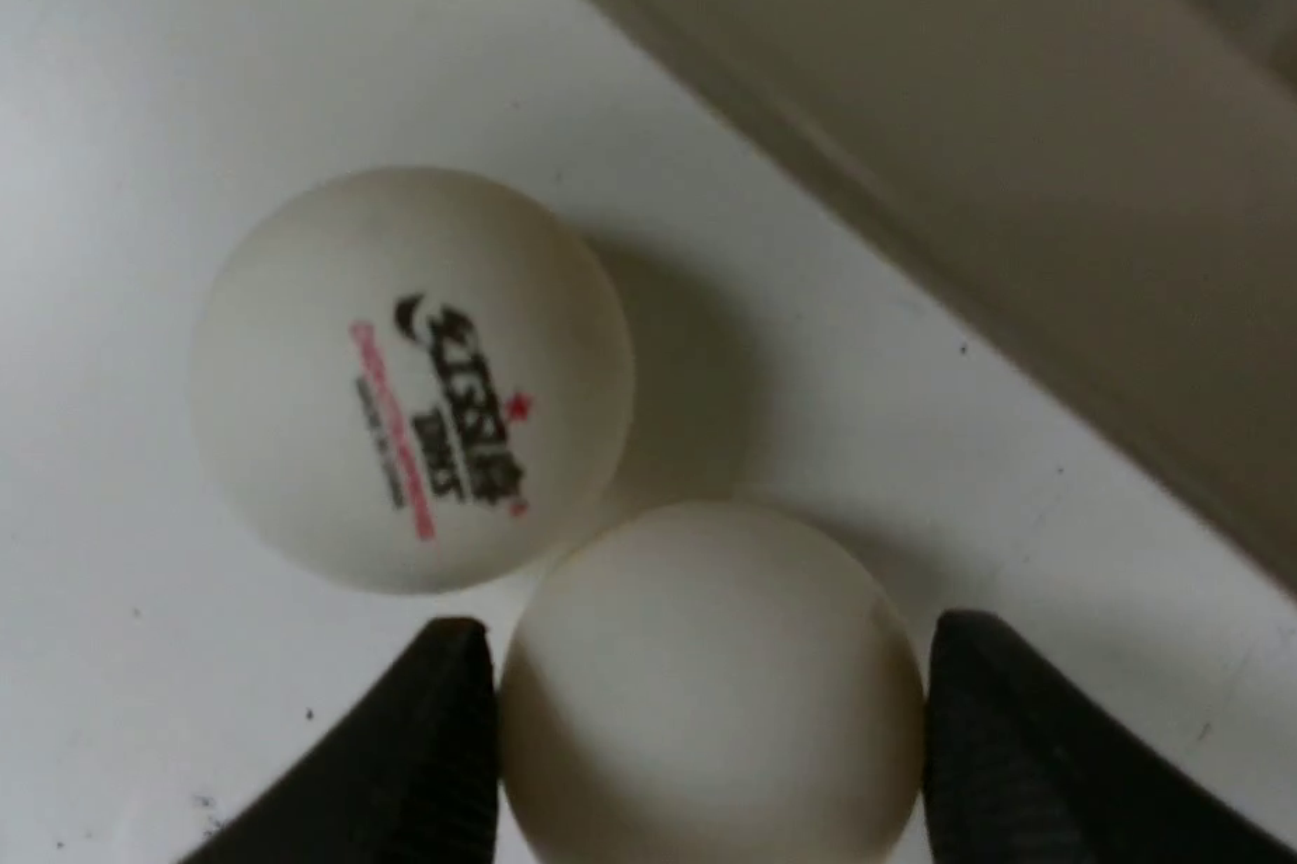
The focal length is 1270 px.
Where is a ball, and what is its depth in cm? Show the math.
Location: (411, 349)
Opposite edges: (189, 380), (633, 380)
Apparent size = 633 − 189 = 444 px
True size ≈ 3.8 cm
Depth = focal length × true size / apparent size = 1270 × 3.8 / 444 = 10.9 cm
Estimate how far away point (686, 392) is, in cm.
14.1
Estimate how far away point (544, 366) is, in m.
0.106
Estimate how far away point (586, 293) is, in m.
0.111
